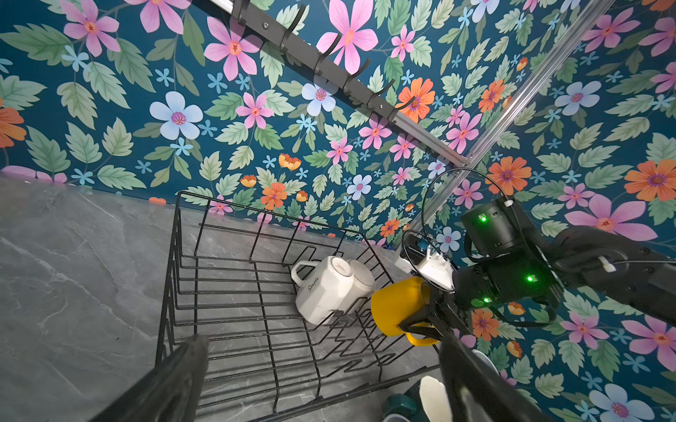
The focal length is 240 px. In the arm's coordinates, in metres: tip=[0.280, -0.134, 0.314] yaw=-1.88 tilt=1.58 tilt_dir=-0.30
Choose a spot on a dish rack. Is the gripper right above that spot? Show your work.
Dish rack: at (285, 368)
Where the gripper would land: below the picture
Offset right in the picture ~ 0.092 m
Offset up in the picture ~ 0.184 m
Picture right, in the arm's axes = (cos(yaw), sin(yaw)) = (cos(-1.88), sin(-1.88)) = (-0.304, -0.953)
Picture up, in the arm's axes = (-sin(yaw), cos(yaw)) = (0.953, -0.304)
Move = offset right * picture right + offset up * picture up = 0.092 * (-0.304, -0.953) + 0.184 * (0.953, -0.304) = (0.147, -0.144) m
Target = tip + move = (0.280, -0.134) + (0.147, -0.144) = (0.427, -0.278) m
Length of the move = sqrt(0.147**2 + (-0.144)**2) = 0.206 m
Lined up (within 0.02 m)? 0.206 >= 0.02, so no
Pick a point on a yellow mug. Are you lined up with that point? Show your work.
Yellow mug: at (400, 299)
Where the gripper would land: below the picture
Offset right in the picture ~ 0.222 m
Offset up in the picture ~ 0.239 m
Picture right, in the arm's axes = (cos(yaw), sin(yaw)) = (cos(-1.88), sin(-1.88)) = (-0.304, -0.953)
Picture up, in the arm's axes = (-sin(yaw), cos(yaw)) = (0.953, -0.304)
Move = offset right * picture right + offset up * picture up = 0.222 * (-0.304, -0.953) + 0.239 * (0.953, -0.304) = (0.160, -0.284) m
Target = tip + move = (0.280, -0.134) + (0.160, -0.284) = (0.440, -0.418) m
Length of the move = sqrt(0.160**2 + (-0.284)**2) = 0.326 m
Lined up (within 0.02 m)? 0.326 >= 0.02, so no
